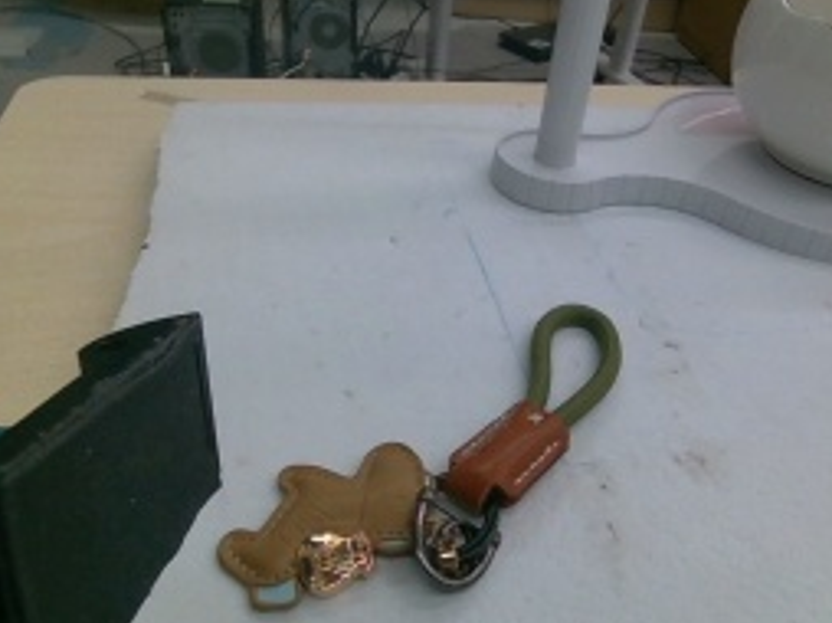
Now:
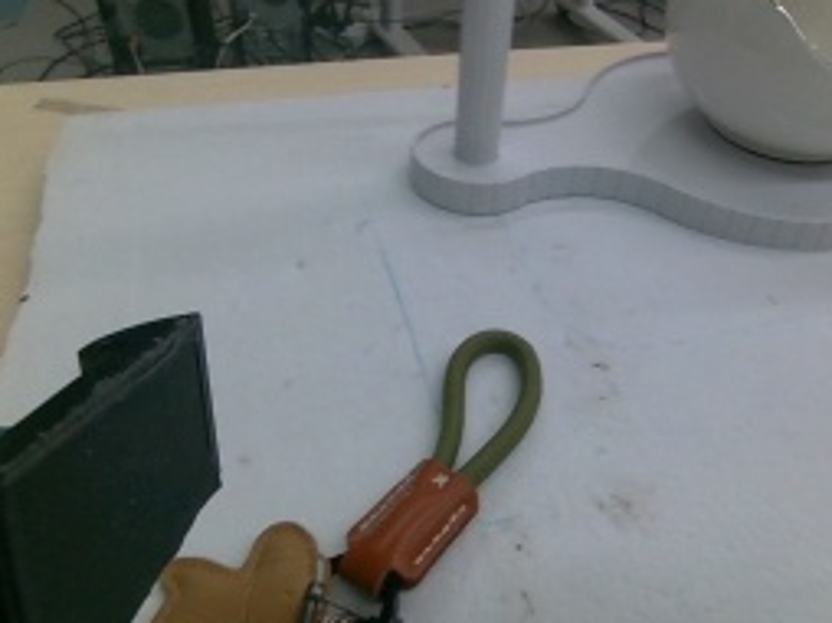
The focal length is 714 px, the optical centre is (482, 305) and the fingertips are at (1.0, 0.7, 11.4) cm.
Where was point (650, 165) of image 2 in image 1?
[714, 181]
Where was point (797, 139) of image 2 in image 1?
out of view
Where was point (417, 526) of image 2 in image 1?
[515, 454]
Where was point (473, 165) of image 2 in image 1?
[552, 168]
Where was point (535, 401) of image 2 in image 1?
[615, 367]
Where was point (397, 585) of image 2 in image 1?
[499, 501]
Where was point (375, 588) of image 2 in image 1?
[478, 502]
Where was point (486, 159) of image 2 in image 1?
[564, 163]
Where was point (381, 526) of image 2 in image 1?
[482, 451]
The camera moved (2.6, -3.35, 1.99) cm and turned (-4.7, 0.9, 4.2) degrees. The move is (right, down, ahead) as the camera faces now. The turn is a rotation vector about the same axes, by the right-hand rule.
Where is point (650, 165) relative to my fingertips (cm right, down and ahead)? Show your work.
Match in image 1: (714, 181)
Lens distortion: small
With the camera's turn undone = (714, 181) rotated by (4.7, -0.9, -4.2) degrees = (694, 104)
Disparity in y = 104 - 165 = -61 px
Pixels from centre = 104 - 305 = -201 px
Depth = (focal length * move down - pixels from centre * move ahead) / disparity = (714 * (-3.35) - (-201) * 1.99) / (-61) = (-2391.9 - (-399.99)) / (-61) = -1991.91 / (-61) = 32.7 cm
Right of the camera = (x - centre x) * depth / focal length = (650 - 482) * 32.7 / 714 = 7.7 cm
Down from the camera = (y - centre y) * depth / focal length = (165 - 305) * 32.7 / 714 = -6.4 cm
From the fingertips = (right, down, depth) - fingertips = (7.7, -6.4, 32.7) - (1.0, 0.7, 11.4) = (6.7, -7.1, 21.3) cm
If I closed now, would that point be between the fingertips? no
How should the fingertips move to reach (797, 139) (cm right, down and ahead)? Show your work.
Match in image 1: out of view, so can't triangulate
Depth: about 31.0 cm
Right of the camera: about 13.8 cm
Down from the camera: about -7.3 cm
From the fingertips = (right, down, depth) - fingertips = (13.8, -7.3, 31.0) - (1.0, 0.7, 11.4) = (12.8, -8.0, 19.6) cm
If I closed now, would that point be between the fingertips? no
